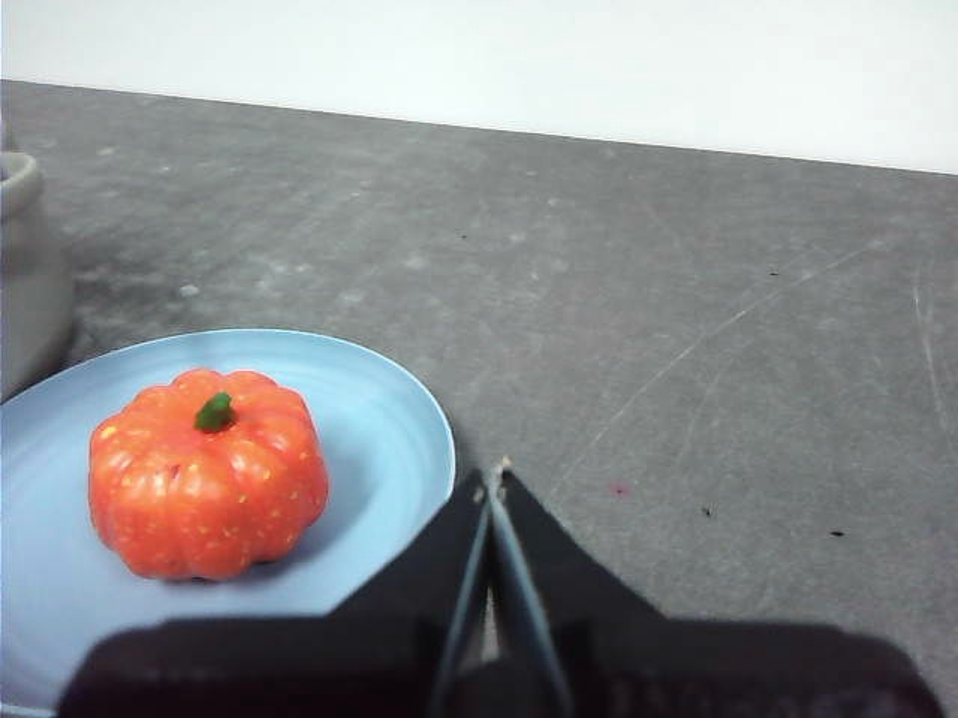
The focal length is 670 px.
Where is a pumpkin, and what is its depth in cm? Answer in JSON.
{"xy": [207, 473], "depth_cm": 21.8}
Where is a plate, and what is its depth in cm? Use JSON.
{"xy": [376, 404], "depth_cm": 32.3}
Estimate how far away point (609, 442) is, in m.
0.32
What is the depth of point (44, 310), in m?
0.30
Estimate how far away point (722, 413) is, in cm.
34.2
